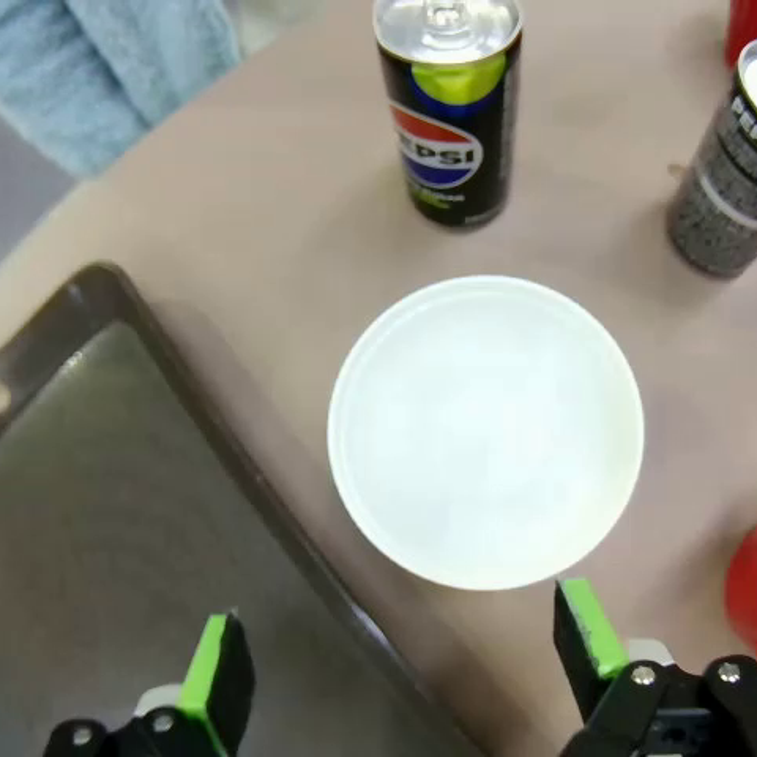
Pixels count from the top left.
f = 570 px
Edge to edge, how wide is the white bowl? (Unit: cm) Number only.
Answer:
11
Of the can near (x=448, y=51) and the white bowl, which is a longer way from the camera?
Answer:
white bowl
